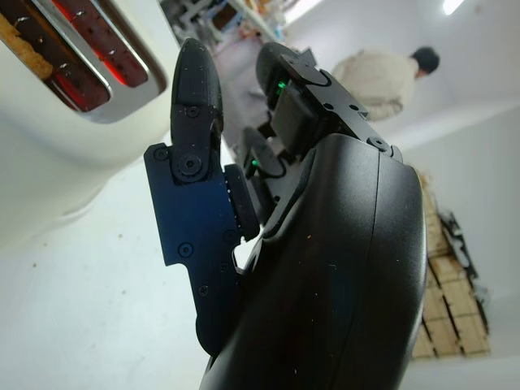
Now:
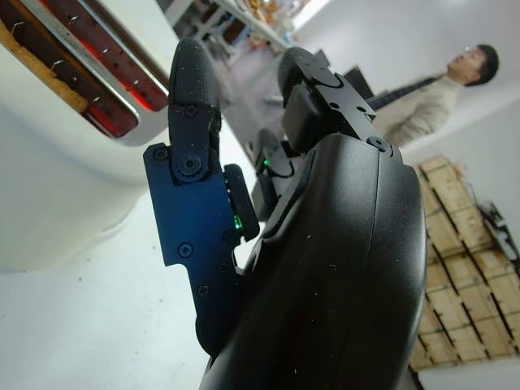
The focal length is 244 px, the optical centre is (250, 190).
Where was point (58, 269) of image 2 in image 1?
[10, 253]
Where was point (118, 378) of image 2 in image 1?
[71, 372]
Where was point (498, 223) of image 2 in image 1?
[455, 232]
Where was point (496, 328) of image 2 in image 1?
[445, 329]
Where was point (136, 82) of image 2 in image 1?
[112, 52]
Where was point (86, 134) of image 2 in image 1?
[46, 104]
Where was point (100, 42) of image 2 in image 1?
[75, 4]
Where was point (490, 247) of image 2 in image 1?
[446, 253]
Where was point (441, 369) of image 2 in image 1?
hidden
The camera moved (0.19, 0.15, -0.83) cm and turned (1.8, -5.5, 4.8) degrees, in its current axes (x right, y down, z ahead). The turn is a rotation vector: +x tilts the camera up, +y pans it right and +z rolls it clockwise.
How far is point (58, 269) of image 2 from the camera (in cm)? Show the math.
In image 1: (10, 253)
Lens distortion: too large to triangulate
Estimated depth: about 20.6 cm
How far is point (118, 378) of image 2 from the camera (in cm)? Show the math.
In image 1: (71, 372)
Lens distortion: small
Corrected for the turn = (71, 372) rotated by (-1.8, 5.5, -4.8) degrees = (116, 386)
Parallax in y = 386 - 378 = 8 px, too small to triangulate
Estimated depth: about 20.7 cm
